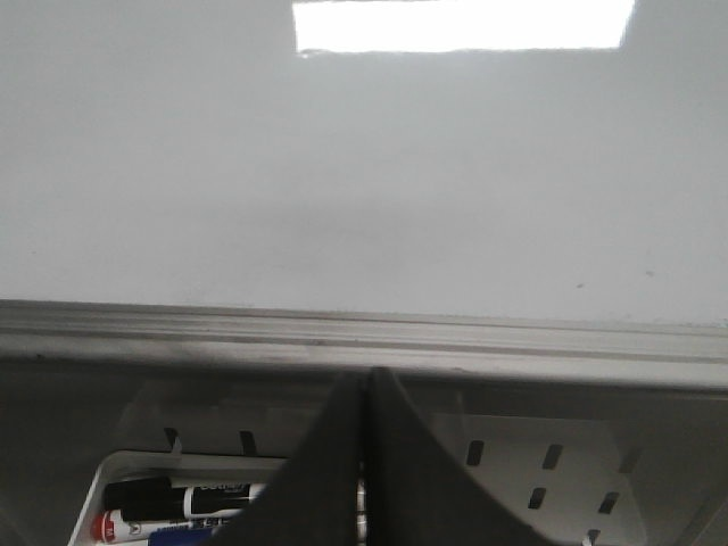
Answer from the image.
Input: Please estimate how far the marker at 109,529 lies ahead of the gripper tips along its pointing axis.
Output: 4.6 inches
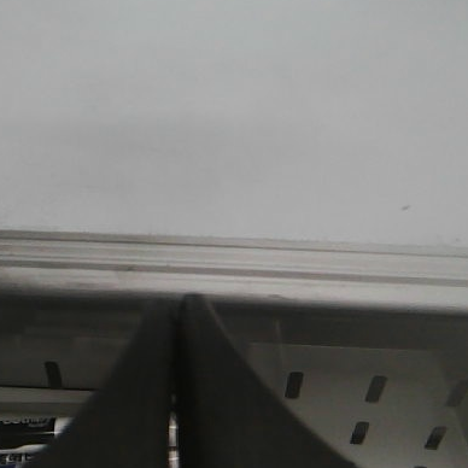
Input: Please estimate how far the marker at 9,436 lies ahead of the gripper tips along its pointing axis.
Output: 5.2 inches
